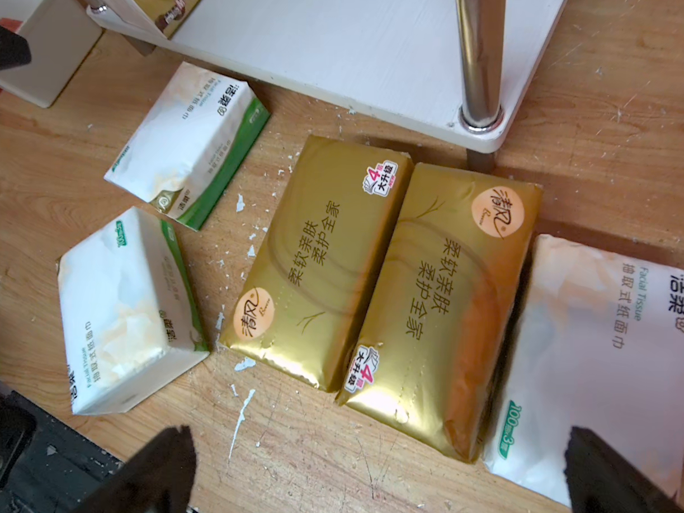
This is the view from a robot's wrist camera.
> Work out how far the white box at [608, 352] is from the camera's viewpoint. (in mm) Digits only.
204
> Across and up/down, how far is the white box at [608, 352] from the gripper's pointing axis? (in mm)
121 right / 56 down
